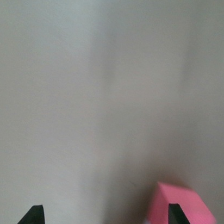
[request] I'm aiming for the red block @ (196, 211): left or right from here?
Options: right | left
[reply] right
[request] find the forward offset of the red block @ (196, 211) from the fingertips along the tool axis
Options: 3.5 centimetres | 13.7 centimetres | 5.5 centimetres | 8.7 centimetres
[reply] 8.7 centimetres
